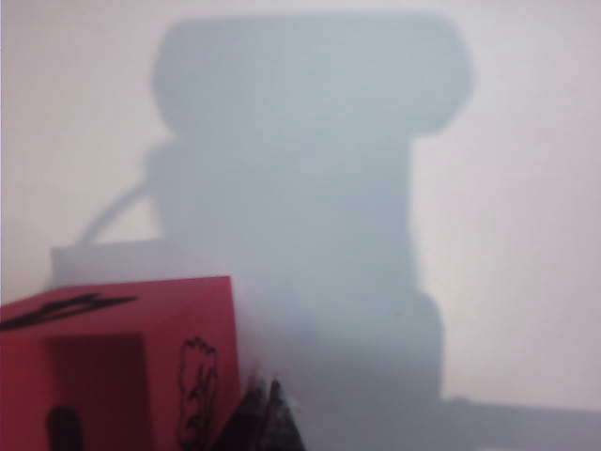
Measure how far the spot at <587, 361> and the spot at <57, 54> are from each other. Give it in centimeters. 16.3
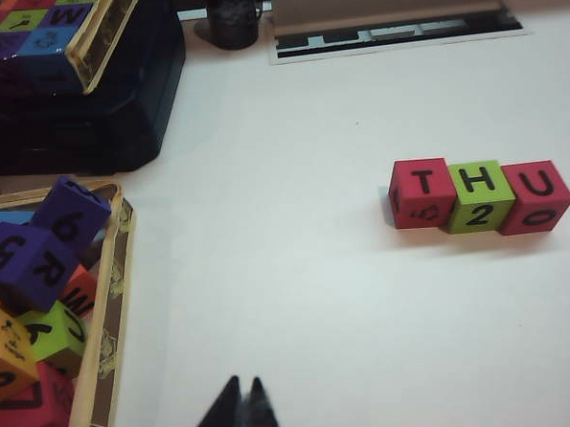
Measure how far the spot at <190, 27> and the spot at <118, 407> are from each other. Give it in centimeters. 60.7
